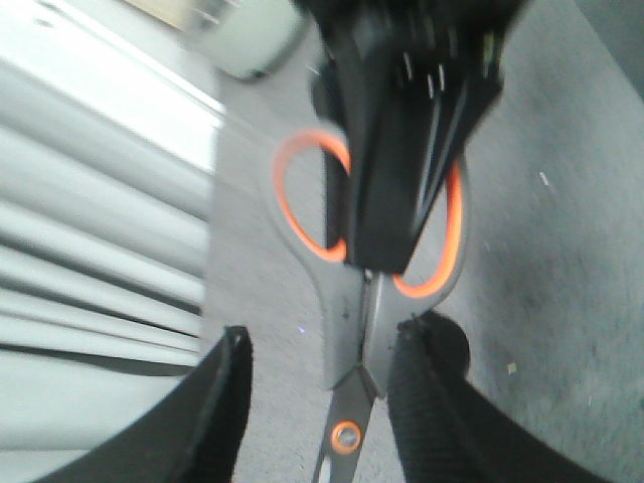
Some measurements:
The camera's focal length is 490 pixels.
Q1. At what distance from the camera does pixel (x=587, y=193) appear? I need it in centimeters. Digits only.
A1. 42.3

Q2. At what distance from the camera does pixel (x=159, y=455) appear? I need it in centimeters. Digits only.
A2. 6.5

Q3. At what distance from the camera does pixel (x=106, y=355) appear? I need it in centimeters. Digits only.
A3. 65.9

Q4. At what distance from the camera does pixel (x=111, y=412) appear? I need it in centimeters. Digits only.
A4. 63.8

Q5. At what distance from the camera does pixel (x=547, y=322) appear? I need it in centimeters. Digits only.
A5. 40.1

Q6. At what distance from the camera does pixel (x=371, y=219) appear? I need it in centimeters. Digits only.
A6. 17.2

